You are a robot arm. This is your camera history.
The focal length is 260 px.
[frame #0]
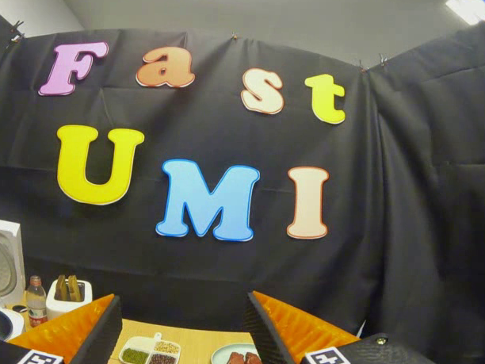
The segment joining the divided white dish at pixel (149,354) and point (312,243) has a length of 70.4cm.
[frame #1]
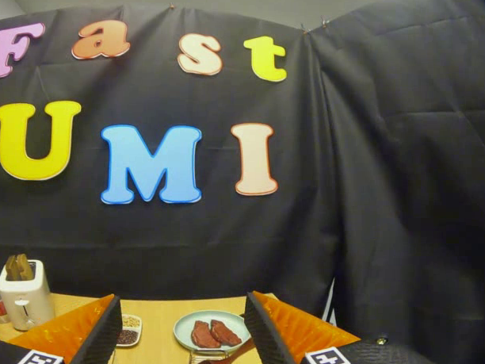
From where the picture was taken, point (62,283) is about 66.9cm away.
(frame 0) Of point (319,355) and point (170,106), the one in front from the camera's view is point (319,355).
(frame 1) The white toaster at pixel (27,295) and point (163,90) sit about 86.6cm from each other.
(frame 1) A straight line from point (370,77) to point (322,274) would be 95.8cm long.
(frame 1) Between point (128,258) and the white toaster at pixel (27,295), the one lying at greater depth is point (128,258).
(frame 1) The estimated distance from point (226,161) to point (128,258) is 52.1cm.
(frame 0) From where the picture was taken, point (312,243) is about 93.3cm away.
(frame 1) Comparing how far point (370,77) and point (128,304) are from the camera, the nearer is point (128,304).
